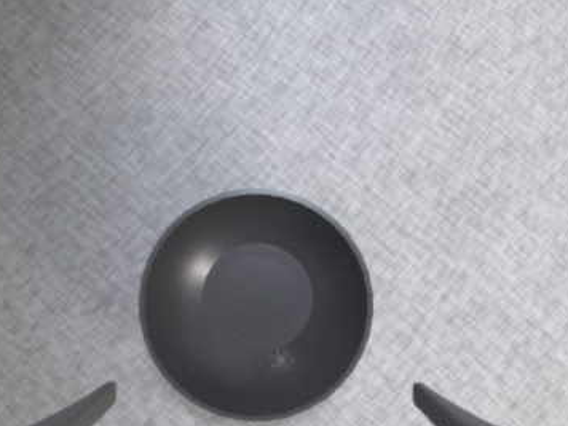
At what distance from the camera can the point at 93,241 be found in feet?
0.992

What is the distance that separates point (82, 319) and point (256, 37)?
20.5cm

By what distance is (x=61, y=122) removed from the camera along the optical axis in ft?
1.002

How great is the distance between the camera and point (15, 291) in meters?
0.299

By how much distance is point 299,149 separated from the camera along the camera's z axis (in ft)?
1.014

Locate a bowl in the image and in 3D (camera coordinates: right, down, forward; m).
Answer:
(256, 305), at (-0.018, 0.058, 0.300)

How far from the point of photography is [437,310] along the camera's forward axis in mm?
307

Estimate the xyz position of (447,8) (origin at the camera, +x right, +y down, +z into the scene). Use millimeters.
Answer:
(97, -120, 316)

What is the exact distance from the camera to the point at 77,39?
0.308 meters

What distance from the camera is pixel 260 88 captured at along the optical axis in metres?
0.310

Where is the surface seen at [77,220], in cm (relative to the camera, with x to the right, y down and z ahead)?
(-13.0, 0.6, 30.3)

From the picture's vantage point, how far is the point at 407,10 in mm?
315

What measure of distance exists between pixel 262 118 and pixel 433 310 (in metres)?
0.158
